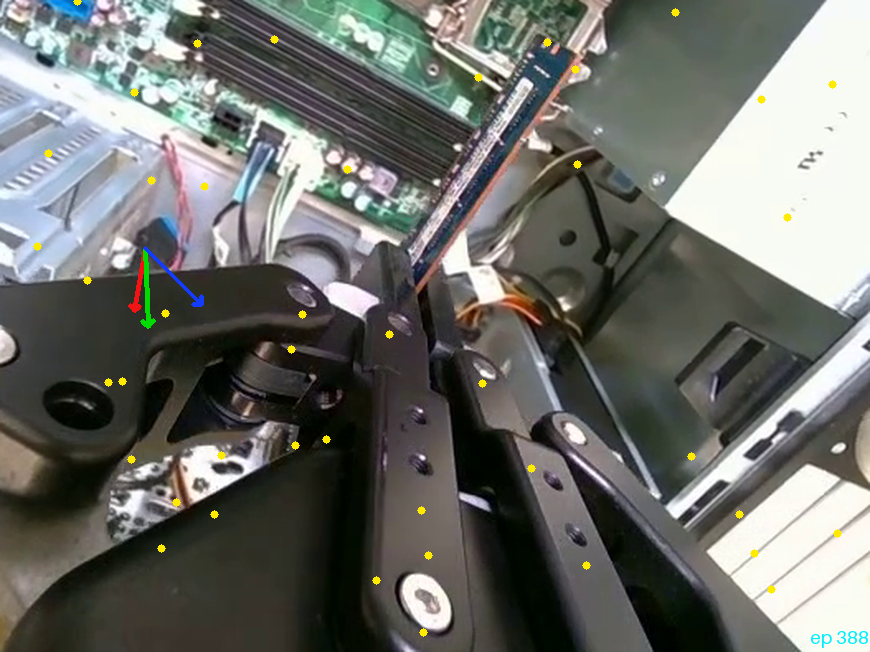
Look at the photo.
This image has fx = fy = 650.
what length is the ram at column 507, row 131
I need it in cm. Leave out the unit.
5.4

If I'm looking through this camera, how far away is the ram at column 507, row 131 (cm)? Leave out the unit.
13.3

